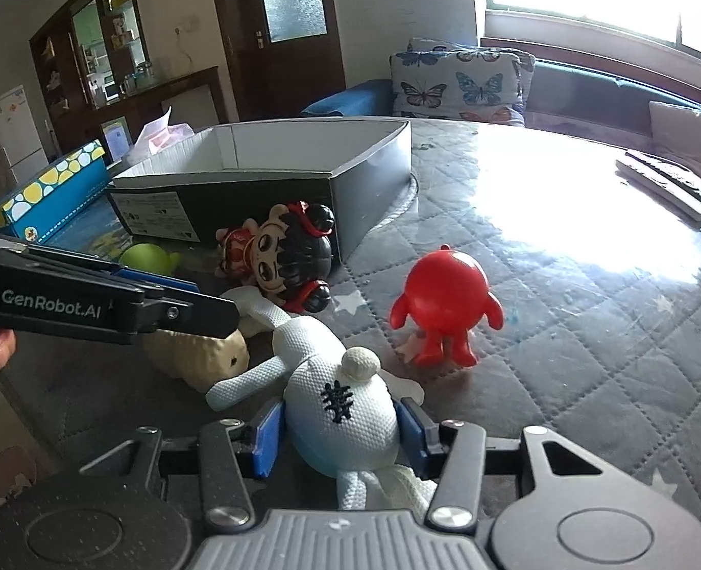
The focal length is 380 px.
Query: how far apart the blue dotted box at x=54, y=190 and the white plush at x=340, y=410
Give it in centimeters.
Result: ~59.5 centimeters
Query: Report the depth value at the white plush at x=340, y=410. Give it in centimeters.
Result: Estimated at 11.6 centimeters.
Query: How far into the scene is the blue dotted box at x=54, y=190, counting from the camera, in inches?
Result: 17.6 inches.
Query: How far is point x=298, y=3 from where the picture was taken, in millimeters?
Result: Approximately 2070 millimeters.
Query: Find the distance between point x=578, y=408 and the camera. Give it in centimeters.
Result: 16.8 centimeters or so.
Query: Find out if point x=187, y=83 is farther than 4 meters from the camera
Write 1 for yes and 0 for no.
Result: 0
